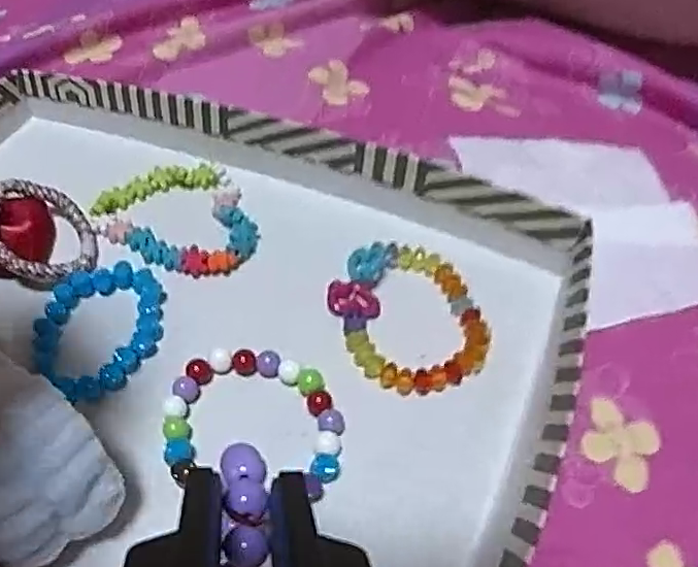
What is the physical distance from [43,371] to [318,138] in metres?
0.160

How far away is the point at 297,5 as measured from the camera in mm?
437

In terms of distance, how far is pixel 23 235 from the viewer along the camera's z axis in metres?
0.263

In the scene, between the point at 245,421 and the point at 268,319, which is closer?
the point at 245,421

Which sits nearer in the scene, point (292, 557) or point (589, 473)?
point (292, 557)

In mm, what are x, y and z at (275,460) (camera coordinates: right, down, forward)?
(-25, 62, 214)

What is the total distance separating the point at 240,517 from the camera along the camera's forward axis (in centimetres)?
11.9

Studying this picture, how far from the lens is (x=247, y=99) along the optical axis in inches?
14.62

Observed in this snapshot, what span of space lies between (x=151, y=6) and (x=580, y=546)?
0.447 meters

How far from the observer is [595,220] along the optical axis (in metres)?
0.310

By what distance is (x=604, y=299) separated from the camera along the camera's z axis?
0.921 feet

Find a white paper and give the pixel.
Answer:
[603,230]

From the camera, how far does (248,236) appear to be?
28.1 centimetres

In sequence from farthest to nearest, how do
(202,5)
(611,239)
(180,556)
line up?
(202,5)
(611,239)
(180,556)

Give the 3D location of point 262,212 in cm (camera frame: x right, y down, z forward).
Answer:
(-4.1, -3.4, 29.8)

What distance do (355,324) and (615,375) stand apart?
11.6cm

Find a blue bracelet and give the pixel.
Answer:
[100, 335]

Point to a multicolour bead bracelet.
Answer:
(253, 411)

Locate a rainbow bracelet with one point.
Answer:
(414, 319)

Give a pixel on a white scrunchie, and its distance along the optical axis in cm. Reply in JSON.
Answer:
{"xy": [27, 468], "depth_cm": 15.9}

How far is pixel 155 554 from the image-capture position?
0.088 metres

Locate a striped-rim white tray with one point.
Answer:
[567,282]

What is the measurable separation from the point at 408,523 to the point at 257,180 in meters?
0.185
